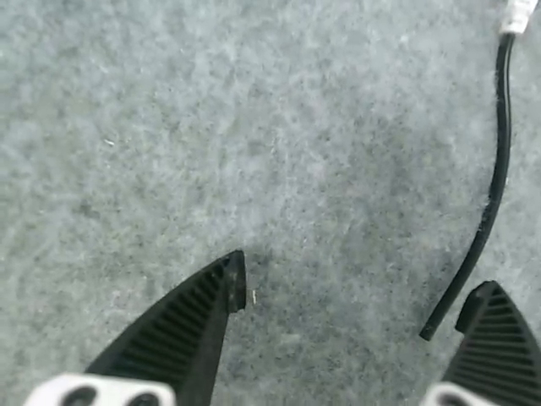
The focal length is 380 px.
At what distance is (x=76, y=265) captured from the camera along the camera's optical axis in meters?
0.117

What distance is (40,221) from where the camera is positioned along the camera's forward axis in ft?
0.374

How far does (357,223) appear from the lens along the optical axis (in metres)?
0.141

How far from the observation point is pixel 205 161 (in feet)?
0.412

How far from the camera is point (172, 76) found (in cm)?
12.1

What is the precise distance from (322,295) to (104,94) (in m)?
0.099

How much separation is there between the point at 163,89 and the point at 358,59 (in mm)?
69

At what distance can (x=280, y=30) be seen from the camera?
129 mm

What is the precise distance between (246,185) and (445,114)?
3.25 inches

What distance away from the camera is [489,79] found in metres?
0.153

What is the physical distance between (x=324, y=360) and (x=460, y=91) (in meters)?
0.115

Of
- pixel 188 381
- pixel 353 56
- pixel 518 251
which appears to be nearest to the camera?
pixel 188 381

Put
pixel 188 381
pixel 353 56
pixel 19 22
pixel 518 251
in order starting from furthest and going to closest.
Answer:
pixel 518 251 > pixel 353 56 > pixel 19 22 > pixel 188 381

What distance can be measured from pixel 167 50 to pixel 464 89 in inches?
4.39

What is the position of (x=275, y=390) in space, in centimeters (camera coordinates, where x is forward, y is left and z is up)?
(13.5, 0.1, -6.6)

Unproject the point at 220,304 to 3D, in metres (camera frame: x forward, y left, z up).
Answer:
(0.107, 0.016, -0.028)

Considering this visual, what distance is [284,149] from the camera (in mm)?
132

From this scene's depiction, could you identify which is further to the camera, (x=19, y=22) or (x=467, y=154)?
(x=467, y=154)

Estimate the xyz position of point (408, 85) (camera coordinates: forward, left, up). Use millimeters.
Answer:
(143, -49, 44)

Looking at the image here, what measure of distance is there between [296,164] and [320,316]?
0.056m

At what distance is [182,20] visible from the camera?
0.397ft

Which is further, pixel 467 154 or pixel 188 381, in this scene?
pixel 467 154

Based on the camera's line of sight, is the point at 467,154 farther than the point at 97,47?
Yes
